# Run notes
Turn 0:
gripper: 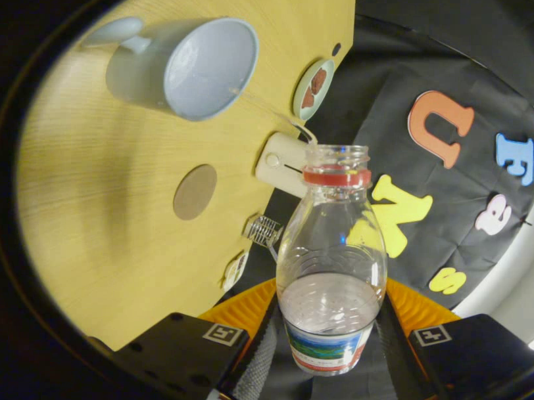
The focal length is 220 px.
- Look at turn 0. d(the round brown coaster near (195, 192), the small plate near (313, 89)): 44 cm
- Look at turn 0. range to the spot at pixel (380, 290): 9 cm
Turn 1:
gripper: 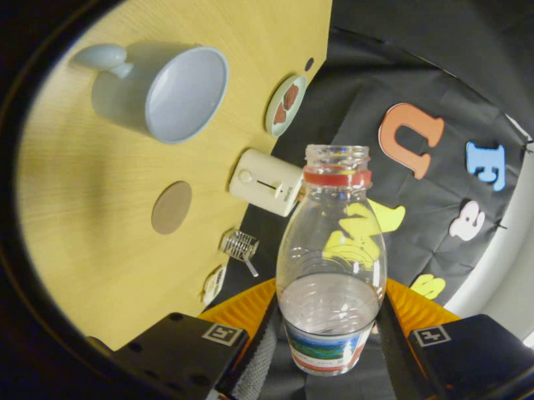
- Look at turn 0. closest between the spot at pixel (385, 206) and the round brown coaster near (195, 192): the round brown coaster near (195, 192)
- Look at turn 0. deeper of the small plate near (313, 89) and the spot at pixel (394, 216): the spot at pixel (394, 216)
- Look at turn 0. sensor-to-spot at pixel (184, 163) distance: 30 cm
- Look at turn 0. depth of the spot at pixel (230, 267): 76 cm
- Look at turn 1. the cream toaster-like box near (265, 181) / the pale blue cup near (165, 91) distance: 34 cm
